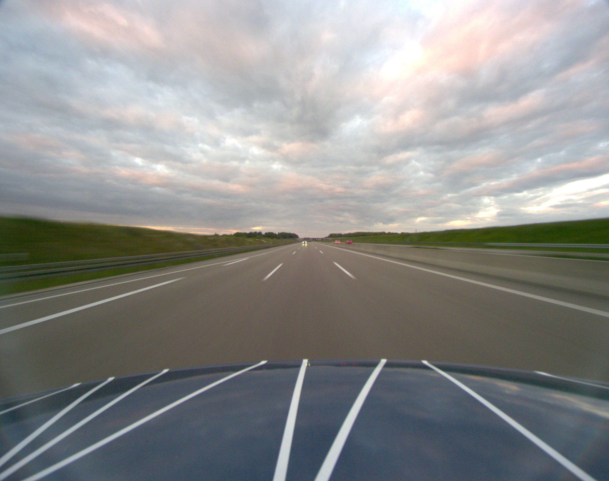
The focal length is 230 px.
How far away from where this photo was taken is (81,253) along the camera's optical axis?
537 inches

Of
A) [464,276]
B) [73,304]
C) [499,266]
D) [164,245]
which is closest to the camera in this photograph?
[73,304]

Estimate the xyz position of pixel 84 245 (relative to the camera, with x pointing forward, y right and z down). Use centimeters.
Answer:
(1488, -1401, 34)

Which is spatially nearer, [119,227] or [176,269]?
[176,269]

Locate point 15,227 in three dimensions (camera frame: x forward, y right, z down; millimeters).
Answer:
(12510, -15426, -665)

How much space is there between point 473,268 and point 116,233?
2425cm

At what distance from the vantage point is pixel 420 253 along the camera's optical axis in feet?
45.5

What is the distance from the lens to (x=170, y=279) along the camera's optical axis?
1085 cm

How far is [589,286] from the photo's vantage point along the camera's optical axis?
545cm

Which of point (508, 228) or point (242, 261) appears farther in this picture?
point (508, 228)

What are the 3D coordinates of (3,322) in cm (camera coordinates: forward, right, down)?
(533, -688, 187)

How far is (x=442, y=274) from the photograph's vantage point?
1028 cm

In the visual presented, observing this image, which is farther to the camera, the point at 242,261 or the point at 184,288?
the point at 242,261

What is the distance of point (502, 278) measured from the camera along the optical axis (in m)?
7.82

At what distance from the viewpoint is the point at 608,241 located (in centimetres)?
2234

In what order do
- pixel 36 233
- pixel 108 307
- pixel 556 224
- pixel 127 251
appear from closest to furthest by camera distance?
pixel 108 307
pixel 36 233
pixel 127 251
pixel 556 224

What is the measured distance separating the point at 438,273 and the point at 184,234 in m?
28.9

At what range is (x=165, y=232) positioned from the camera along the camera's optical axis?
27.2 meters

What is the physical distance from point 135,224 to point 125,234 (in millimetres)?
3599

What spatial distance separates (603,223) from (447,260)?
2880 cm

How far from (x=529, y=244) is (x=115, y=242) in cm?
4478

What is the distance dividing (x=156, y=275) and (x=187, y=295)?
6414 millimetres

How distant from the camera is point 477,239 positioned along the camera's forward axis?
40.3 m
